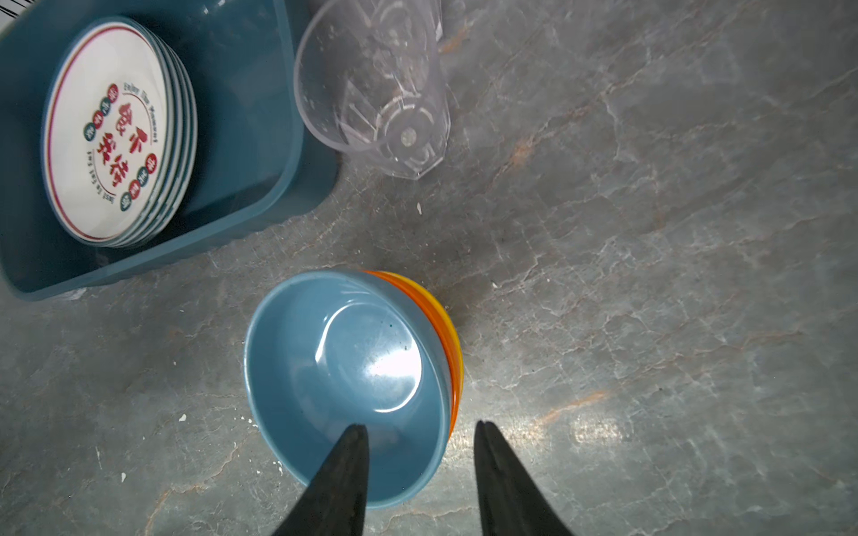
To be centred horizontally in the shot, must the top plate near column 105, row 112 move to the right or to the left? right
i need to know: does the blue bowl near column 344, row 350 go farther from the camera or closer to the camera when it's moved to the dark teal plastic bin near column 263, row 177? farther
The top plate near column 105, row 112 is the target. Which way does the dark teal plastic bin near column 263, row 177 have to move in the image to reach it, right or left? left
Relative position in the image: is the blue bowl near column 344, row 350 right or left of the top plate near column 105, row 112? right
